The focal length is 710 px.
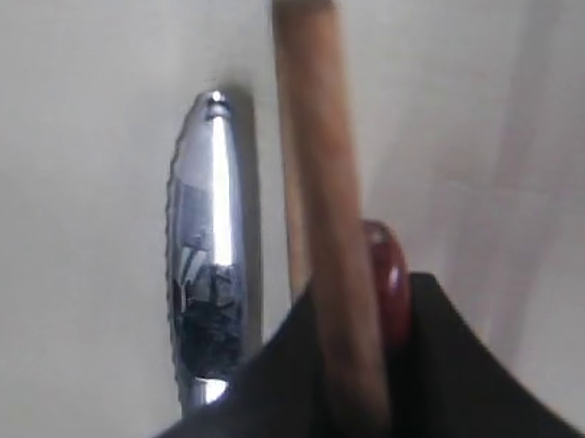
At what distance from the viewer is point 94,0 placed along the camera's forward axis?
128mm

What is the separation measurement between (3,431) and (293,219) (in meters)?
0.093

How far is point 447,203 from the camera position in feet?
0.427

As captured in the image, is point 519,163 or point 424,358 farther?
point 519,163

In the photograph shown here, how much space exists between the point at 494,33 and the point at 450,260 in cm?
4.4

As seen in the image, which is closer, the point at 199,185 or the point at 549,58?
the point at 549,58

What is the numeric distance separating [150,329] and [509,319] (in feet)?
0.246

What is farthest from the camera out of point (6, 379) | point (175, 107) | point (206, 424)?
point (6, 379)

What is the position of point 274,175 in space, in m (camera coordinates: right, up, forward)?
(-0.003, 0.008, 0.136)

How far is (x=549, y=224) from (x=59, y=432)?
0.122m

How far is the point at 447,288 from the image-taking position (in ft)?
0.453

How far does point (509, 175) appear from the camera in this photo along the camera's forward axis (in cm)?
12.5

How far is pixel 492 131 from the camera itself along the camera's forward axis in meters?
0.122

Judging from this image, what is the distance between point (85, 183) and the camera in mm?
145

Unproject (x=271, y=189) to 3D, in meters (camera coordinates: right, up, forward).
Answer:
(-0.004, 0.006, 0.137)

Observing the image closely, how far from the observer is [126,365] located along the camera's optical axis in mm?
164

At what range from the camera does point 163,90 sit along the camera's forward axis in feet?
0.435

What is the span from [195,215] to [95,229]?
23mm

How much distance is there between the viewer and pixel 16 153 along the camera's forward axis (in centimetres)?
14.6

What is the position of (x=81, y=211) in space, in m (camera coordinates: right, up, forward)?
(-0.042, 0.002, 0.148)

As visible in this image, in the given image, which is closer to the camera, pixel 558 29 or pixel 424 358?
pixel 424 358

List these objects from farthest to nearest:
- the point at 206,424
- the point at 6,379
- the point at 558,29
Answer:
the point at 6,379 → the point at 558,29 → the point at 206,424
